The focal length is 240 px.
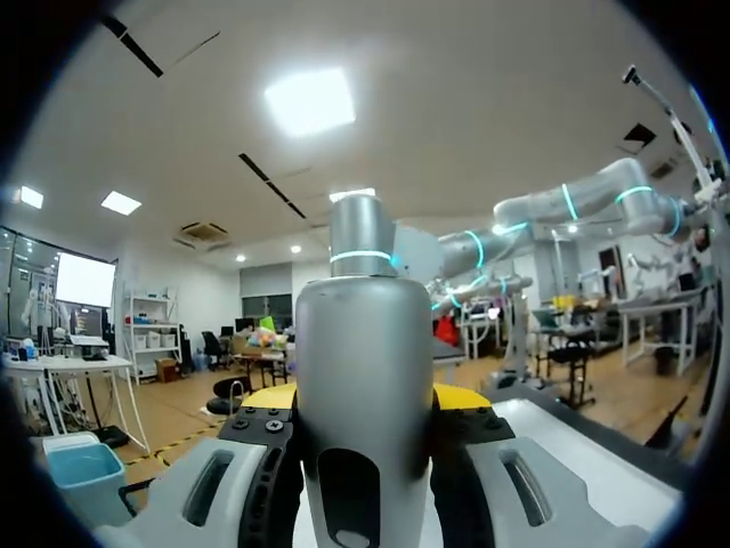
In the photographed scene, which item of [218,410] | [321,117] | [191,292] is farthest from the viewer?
[191,292]

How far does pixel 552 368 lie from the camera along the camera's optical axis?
2338 mm

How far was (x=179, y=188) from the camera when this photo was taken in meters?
2.104

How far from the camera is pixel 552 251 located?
12.989 ft

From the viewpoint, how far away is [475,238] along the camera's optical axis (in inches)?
21.27

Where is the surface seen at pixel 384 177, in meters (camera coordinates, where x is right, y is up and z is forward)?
(0.169, 1.270, 2.719)

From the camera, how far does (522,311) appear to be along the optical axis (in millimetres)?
1867

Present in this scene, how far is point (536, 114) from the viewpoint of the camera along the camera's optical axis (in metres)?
1.458

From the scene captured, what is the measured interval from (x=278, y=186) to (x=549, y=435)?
3117 millimetres

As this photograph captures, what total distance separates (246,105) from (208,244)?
3483mm

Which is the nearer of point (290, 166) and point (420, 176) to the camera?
point (290, 166)

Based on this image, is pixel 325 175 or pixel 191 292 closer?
pixel 325 175

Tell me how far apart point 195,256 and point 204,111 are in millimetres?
3984

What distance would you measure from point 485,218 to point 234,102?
4161 millimetres

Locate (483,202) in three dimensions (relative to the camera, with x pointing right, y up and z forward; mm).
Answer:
(1764, 1264, 3370)

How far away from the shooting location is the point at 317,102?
1.429 metres

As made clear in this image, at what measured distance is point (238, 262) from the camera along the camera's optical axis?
500.3cm

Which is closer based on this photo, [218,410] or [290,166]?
[218,410]

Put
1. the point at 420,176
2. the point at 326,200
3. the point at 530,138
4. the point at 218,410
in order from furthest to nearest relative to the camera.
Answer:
1. the point at 326,200
2. the point at 420,176
3. the point at 530,138
4. the point at 218,410

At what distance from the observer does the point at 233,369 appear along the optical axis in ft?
14.217

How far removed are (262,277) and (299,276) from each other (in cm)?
96.6

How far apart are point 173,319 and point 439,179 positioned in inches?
210.53

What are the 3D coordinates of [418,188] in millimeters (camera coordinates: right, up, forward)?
(628, 1252, 3012)
